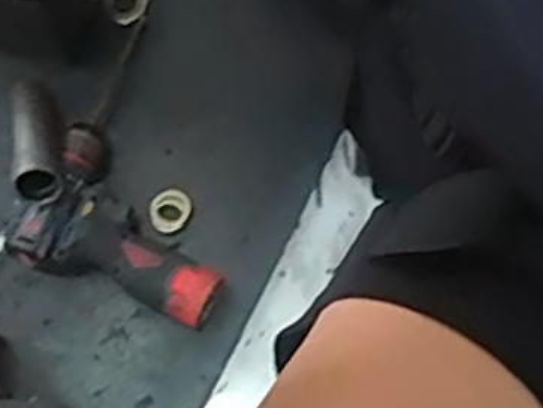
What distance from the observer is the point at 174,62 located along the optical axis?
2.955 feet

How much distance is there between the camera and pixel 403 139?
1.347 feet

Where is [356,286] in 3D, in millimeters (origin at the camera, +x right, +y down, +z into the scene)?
(44, 42, 458)

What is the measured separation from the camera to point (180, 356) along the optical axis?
824mm

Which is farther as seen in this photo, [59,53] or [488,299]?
[59,53]

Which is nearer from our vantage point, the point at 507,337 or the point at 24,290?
the point at 507,337

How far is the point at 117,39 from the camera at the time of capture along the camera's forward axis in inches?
36.41

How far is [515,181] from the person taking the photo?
35.0 centimetres

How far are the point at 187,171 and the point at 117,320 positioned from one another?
158 mm

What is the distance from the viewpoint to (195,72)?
2.948ft

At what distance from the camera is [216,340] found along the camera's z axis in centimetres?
83.0

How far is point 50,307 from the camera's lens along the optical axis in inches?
33.16

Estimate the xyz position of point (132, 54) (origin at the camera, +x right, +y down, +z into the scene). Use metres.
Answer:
(-0.137, -0.147, 0.900)

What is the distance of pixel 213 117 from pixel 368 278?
0.473 meters

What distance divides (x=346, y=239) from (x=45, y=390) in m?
0.305

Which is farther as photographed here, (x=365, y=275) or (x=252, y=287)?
(x=252, y=287)

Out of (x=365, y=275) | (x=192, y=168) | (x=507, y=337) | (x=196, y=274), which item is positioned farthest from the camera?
(x=192, y=168)

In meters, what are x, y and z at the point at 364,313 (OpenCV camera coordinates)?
(0.043, 0.051, 0.416)

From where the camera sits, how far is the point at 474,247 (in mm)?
372

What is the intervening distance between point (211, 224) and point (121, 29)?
9.03 inches

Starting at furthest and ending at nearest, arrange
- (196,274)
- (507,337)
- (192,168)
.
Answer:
1. (192,168)
2. (196,274)
3. (507,337)

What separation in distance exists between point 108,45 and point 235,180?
194mm

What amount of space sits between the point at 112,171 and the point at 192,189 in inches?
3.05
